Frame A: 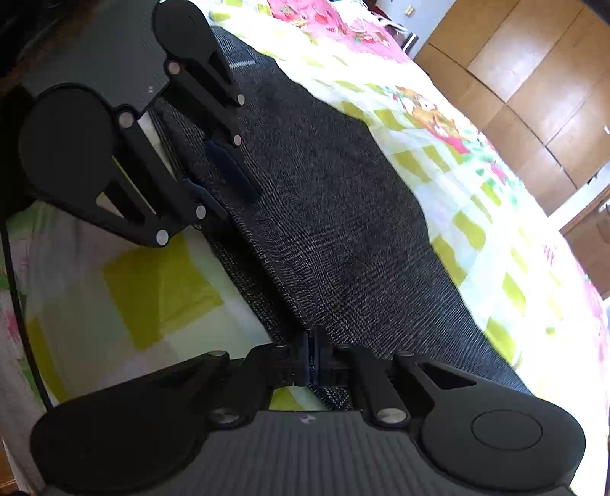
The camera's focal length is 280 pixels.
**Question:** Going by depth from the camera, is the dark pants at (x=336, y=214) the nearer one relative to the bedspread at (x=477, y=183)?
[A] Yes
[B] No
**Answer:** A

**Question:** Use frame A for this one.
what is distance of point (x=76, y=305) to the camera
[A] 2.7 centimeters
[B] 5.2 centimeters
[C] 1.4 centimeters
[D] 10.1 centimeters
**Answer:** D

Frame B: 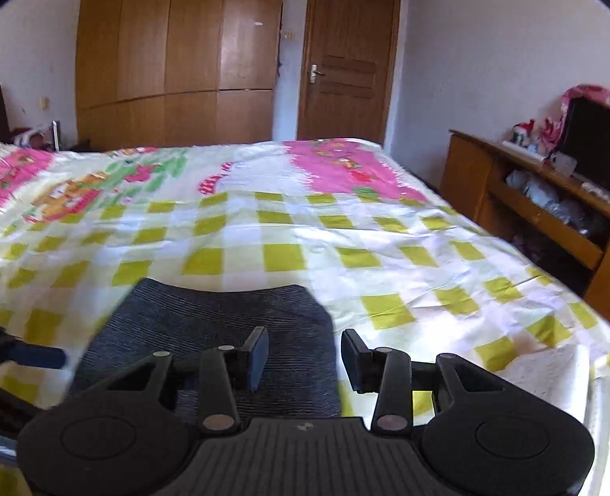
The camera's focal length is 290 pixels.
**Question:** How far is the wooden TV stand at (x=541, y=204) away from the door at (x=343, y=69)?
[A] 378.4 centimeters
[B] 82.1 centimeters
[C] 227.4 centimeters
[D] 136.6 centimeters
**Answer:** C

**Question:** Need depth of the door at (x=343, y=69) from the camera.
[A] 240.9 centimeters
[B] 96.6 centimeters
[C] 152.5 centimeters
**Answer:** A

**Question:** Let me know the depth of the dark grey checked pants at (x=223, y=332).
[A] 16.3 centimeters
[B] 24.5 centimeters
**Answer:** B

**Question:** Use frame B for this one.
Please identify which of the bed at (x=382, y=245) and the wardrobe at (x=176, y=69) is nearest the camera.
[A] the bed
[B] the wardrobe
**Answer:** A

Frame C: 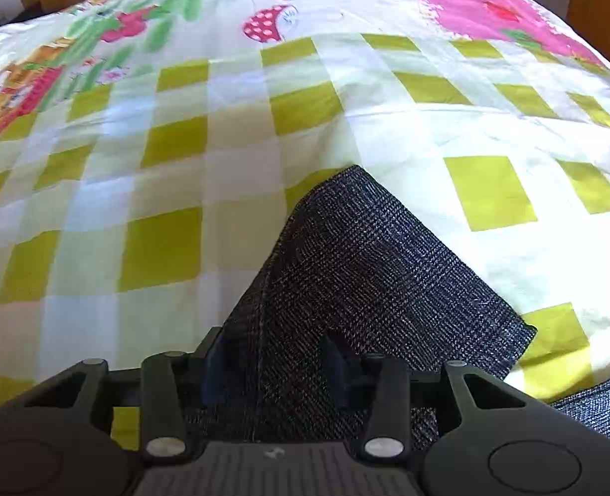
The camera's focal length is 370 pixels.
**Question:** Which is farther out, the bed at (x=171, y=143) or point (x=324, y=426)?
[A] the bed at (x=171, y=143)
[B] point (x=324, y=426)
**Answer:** A

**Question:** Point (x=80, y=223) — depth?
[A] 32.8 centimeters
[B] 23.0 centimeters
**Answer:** B

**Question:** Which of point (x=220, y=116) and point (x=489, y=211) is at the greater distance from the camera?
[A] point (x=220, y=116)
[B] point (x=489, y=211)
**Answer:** A

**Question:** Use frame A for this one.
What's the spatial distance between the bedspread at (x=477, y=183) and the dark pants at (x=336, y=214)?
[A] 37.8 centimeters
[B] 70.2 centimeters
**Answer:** A

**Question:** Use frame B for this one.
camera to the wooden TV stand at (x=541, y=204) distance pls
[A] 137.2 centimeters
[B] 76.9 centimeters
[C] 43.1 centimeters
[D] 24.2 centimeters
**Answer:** B

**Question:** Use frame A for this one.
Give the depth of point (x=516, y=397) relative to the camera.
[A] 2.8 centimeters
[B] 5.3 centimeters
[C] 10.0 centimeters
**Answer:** B

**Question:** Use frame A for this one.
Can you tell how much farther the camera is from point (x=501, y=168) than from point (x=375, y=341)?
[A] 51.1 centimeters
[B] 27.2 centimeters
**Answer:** A

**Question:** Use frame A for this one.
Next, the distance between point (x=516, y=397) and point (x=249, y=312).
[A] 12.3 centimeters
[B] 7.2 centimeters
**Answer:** A

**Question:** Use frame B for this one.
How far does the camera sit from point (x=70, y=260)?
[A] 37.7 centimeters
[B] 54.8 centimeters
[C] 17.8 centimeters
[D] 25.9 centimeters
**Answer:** A

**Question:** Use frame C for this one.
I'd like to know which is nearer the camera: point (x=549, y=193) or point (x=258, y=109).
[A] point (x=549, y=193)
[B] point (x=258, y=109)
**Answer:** A

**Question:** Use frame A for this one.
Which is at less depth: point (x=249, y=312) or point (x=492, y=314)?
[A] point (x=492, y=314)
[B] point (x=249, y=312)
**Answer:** B

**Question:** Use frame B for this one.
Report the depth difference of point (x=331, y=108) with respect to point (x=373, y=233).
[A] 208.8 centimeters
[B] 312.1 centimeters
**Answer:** A

